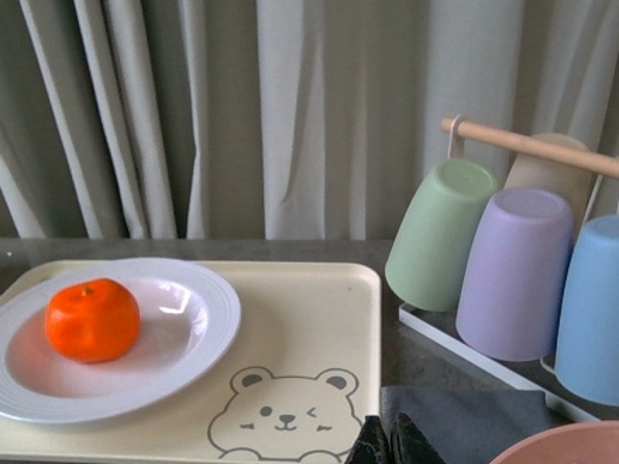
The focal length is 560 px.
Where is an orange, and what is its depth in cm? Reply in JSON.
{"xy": [93, 323], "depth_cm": 44.7}
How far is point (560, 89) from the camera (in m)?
0.533
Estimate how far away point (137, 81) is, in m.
0.566
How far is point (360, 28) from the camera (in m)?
0.526
